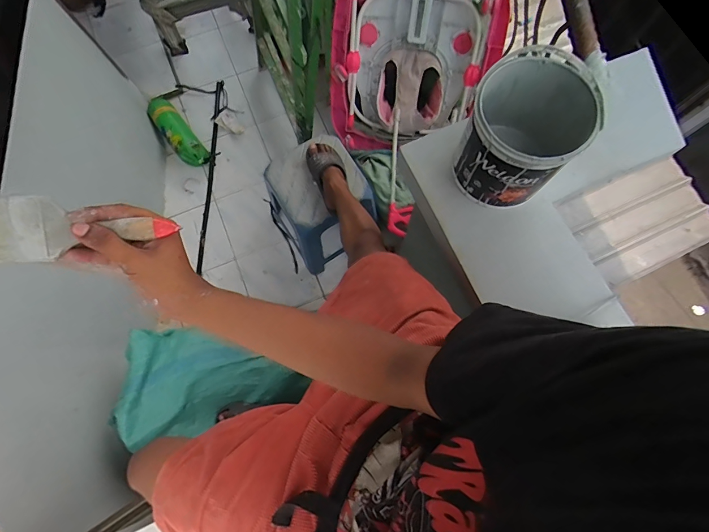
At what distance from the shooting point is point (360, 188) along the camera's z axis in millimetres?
1242

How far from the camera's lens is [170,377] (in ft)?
3.444

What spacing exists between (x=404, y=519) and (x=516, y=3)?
4.779ft

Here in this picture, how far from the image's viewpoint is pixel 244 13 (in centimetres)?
173.6

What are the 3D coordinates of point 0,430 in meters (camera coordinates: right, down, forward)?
(-0.821, 0.383, 0.865)

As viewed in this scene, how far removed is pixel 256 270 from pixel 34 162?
84.2 centimetres

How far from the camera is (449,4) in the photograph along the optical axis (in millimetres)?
1222

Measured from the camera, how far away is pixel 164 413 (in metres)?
1.021

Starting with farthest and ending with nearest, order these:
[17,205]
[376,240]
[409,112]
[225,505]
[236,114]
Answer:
[236,114]
[409,112]
[376,240]
[225,505]
[17,205]

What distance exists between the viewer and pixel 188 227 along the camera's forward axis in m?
1.651

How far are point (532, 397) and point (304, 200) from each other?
41.01 inches

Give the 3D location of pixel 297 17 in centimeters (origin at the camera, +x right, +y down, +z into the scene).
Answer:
(-16.0, -70.1, 105.1)

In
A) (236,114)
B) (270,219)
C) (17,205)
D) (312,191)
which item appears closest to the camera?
(17,205)

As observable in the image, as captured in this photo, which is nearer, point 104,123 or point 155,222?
point 155,222

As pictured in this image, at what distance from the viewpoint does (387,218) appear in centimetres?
143.4

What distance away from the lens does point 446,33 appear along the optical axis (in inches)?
50.43

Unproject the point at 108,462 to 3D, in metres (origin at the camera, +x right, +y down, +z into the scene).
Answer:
(-0.687, 0.548, 1.039)

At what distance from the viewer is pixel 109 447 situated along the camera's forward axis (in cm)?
105.4

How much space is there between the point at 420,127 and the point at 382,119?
14.6cm

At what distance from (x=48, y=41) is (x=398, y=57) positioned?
1180 mm

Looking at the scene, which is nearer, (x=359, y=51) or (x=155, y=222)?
(x=155, y=222)

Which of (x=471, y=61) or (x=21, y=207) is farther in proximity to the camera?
(x=471, y=61)

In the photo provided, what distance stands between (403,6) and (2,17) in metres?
1.062
